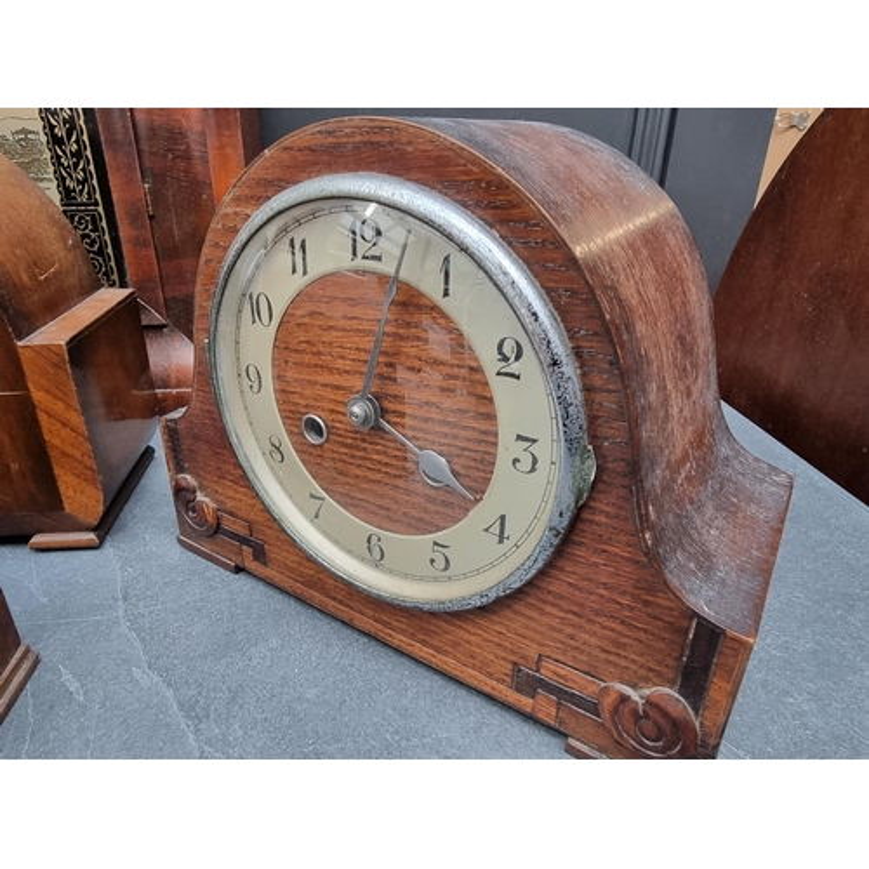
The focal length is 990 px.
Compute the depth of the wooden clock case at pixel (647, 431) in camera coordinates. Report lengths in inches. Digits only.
13.0
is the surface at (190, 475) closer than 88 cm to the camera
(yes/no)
yes
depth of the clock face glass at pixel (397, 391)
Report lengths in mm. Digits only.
363
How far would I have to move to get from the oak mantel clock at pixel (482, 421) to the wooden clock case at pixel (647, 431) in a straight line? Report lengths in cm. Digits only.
5.7
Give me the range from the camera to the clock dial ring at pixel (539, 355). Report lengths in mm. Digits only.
317
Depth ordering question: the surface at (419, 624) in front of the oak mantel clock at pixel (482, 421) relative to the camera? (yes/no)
no
